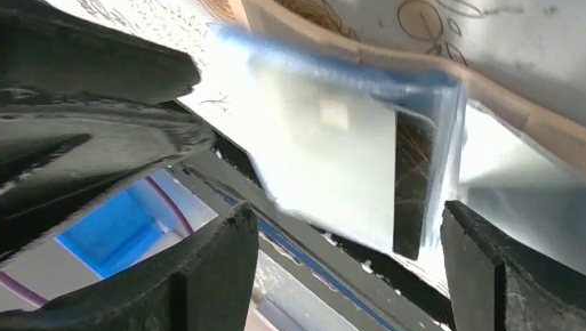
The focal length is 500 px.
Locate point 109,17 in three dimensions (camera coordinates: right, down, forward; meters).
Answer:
(-0.097, -0.079, 0.273)

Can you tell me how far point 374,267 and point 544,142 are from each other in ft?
0.531

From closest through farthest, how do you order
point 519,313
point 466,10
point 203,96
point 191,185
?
1. point 519,313
2. point 466,10
3. point 203,96
4. point 191,185

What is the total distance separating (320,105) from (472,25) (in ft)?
0.193

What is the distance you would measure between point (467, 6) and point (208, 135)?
9.2 centimetres

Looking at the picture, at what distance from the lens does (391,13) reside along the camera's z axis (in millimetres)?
116

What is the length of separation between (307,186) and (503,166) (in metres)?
0.085

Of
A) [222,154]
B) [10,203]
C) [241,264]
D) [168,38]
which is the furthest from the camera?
[222,154]

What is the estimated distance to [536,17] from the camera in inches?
3.47

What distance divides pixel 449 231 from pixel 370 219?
0.159 feet

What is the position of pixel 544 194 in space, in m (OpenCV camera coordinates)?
(0.063, 0.007, 0.117)

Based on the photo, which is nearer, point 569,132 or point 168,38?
point 569,132

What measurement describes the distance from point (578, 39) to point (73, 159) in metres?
0.136

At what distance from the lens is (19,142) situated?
141 millimetres

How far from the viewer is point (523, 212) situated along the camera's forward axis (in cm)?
12.7

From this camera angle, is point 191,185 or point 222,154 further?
point 191,185

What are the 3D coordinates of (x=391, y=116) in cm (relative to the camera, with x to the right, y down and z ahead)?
(2.7, -1.3, 13.2)

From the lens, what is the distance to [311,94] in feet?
0.491

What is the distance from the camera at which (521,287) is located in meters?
0.079

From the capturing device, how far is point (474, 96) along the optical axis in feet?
0.372

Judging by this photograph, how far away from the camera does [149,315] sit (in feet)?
0.246

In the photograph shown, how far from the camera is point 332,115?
0.490ft

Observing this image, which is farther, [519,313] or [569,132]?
[569,132]
